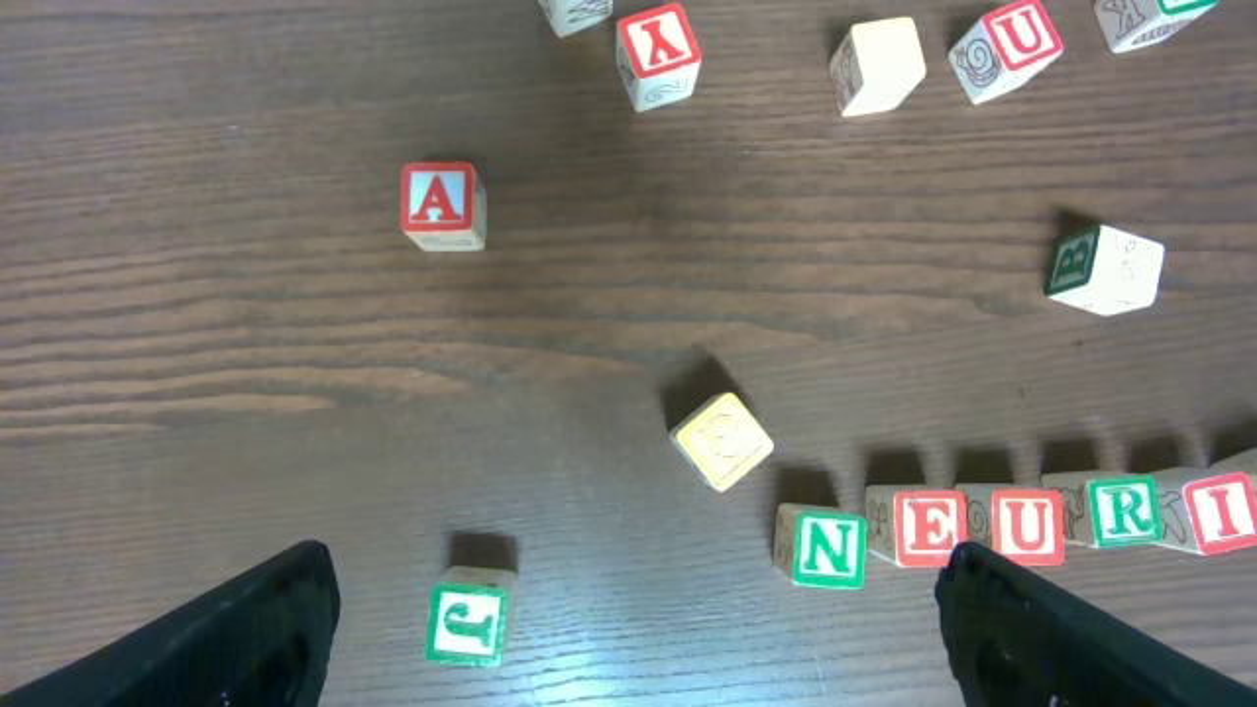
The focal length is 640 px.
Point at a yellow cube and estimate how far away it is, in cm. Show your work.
Position in the image: (721, 440)
Opposite edges: (696, 409), (748, 472)
Span in pixels = √((748 − 696)² + (472 − 409)²) = 82 px
Real span ≈ 3.3 cm
Depth = focal length × real span / span in pixels = 640 × 3.3 / 82 = 25.8 cm
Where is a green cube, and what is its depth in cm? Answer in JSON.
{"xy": [468, 619], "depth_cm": 24.8}
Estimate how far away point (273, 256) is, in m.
0.290
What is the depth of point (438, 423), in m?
0.285
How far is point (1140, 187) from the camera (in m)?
0.314
